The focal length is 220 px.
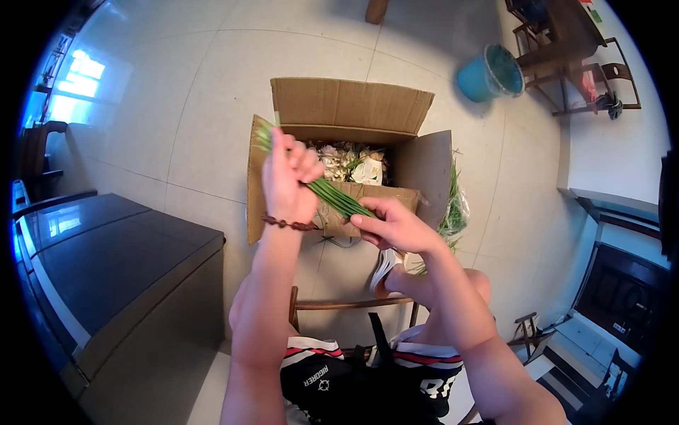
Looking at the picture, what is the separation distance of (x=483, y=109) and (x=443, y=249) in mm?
984

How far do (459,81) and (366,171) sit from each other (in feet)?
2.37

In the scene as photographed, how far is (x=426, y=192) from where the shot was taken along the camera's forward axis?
0.50 m

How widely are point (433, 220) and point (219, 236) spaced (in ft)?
2.49

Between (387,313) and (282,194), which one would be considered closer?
(282,194)

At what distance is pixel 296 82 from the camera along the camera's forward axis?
391 mm

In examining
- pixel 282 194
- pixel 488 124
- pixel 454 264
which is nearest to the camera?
pixel 282 194

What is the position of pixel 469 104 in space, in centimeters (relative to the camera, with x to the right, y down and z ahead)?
(60.8, -50.2, 84.6)

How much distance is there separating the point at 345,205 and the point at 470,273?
0.32 metres

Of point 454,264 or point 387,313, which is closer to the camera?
point 454,264

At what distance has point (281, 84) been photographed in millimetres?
392

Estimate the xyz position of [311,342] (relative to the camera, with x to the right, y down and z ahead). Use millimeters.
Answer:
(-72, 288, 396)

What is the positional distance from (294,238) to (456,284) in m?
0.26

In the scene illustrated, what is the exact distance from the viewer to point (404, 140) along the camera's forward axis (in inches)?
24.36

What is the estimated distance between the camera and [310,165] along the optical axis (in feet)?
0.94

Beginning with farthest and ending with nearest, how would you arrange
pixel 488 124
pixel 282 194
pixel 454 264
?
1. pixel 488 124
2. pixel 454 264
3. pixel 282 194

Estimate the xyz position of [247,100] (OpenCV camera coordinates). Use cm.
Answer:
(-39.9, -43.8, 75.4)

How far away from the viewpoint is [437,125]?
0.87m

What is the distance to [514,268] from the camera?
1.04 meters

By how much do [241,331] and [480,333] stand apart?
14.83 inches

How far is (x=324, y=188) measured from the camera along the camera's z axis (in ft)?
0.98

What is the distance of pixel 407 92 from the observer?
16.61 inches

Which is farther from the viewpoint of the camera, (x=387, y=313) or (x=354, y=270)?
(x=387, y=313)
